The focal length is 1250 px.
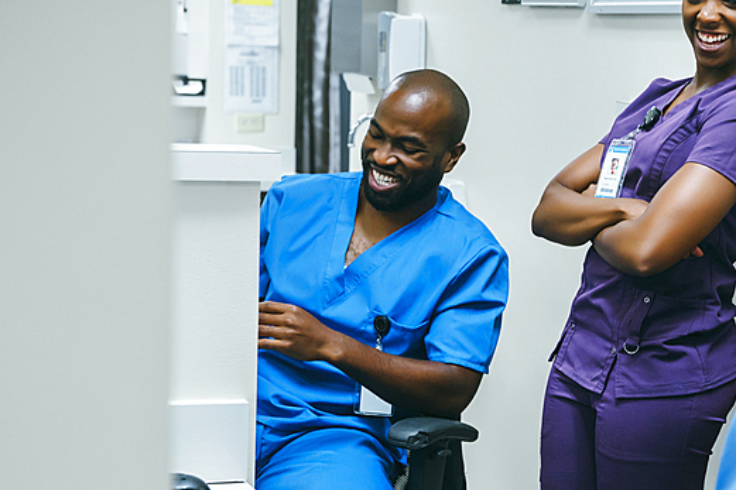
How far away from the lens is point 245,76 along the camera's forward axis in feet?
18.9

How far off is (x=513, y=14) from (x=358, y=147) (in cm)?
69

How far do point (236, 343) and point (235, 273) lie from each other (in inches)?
3.8

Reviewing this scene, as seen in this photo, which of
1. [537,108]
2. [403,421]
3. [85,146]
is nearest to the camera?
[85,146]

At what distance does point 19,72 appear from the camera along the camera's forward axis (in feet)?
1.66

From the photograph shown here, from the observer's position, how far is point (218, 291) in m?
1.69

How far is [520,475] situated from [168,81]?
115 inches

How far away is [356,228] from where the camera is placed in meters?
2.31

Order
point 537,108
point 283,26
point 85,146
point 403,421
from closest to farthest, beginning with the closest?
point 85,146 → point 403,421 → point 537,108 → point 283,26

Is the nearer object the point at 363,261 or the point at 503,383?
the point at 363,261

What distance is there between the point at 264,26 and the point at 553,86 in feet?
9.20

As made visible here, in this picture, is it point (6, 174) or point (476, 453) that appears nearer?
point (6, 174)

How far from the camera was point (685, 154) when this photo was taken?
82.4 inches

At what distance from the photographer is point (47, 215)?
51cm

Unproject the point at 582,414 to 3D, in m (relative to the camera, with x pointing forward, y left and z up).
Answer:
(2.19, -0.38, -0.30)

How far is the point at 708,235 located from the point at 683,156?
0.14 metres

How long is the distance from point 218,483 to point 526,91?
184 cm

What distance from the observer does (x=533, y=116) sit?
3226 millimetres

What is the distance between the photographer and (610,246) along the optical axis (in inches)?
82.1

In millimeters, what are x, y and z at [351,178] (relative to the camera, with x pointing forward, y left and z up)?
(2387, 30, 125)

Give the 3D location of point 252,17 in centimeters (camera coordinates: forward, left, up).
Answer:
(570, 51, 101)

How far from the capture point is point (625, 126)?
90.7 inches

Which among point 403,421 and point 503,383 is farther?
point 503,383
